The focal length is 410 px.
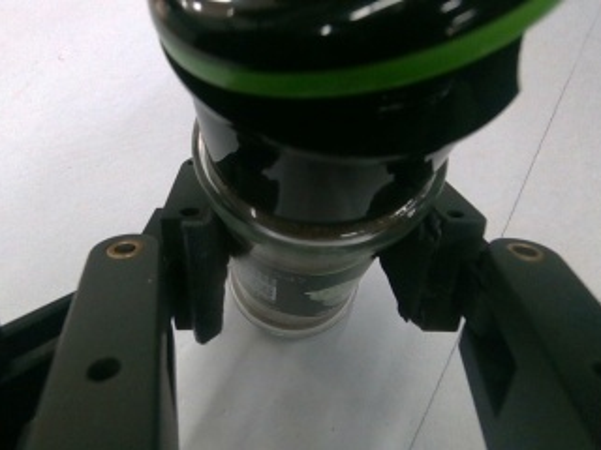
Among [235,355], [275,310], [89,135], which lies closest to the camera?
[275,310]

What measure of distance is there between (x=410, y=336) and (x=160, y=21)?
0.119 meters

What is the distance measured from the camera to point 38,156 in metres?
0.150

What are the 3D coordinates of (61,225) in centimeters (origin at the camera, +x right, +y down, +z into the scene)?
(-8.5, 0.0, 13.9)

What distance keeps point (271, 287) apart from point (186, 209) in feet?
0.080

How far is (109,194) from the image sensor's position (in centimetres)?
14.6

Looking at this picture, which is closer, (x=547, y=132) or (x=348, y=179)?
(x=348, y=179)

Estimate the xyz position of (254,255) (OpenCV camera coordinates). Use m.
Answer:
(-0.008, 0.005, 0.067)

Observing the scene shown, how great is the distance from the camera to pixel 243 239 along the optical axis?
63 millimetres

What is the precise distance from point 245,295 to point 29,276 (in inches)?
3.25

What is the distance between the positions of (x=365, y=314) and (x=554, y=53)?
0.509ft

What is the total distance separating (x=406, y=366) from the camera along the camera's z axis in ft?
0.421

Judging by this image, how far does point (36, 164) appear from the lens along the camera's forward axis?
14.9 cm

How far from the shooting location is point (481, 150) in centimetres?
16.6

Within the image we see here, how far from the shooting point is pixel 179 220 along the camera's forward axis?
0.202 feet

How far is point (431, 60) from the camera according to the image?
0.035m

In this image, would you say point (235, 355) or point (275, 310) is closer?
point (275, 310)

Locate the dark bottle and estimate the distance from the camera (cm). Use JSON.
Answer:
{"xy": [301, 188], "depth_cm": 4.6}
